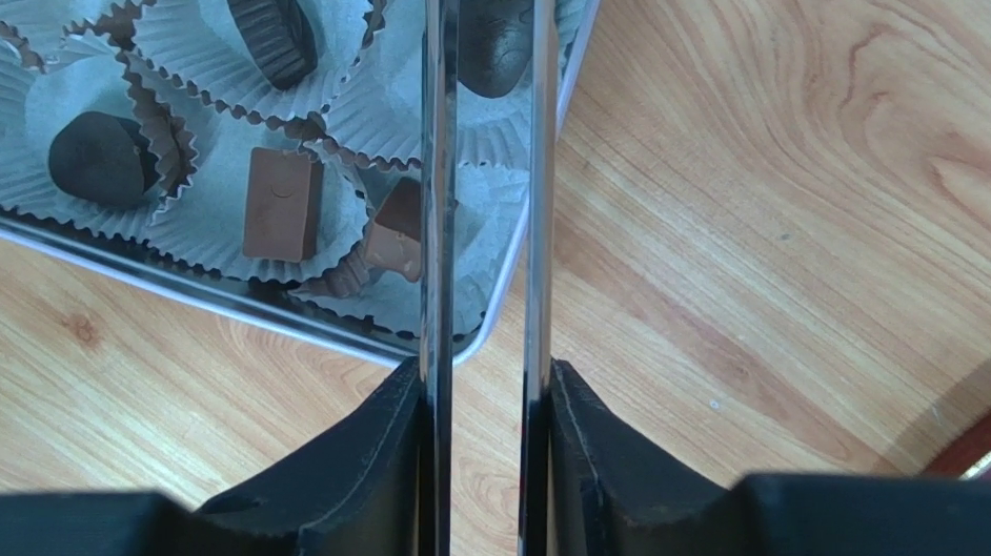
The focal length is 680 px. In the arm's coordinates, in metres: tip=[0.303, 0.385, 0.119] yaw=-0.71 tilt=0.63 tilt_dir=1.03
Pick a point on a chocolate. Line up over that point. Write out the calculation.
Chocolate: at (282, 204)
Going straight down, the gripper lands at: (500, 320)
Error right in the picture: about -0.074 m
Error up in the picture: about 0.028 m
Picture right, in the arm's axes = (cos(yaw), sin(yaw)) = (cos(-0.71), sin(-0.71)) = (0.758, -0.652)
Picture up, in the arm's axes = (-sin(yaw), cos(yaw)) = (0.652, 0.758)
Move = error right * picture right + error up * picture up = -0.074 * (0.758, -0.652) + 0.028 * (0.652, 0.758) = (-0.038, 0.069) m
Goal = tip + move = (0.303, 0.385) + (-0.038, 0.069) = (0.265, 0.454) m
Length of the move = sqrt((-0.038)^2 + 0.069^2) = 0.079 m
Lined up before moving (within 0.02 m)? 0.079 >= 0.02, so no
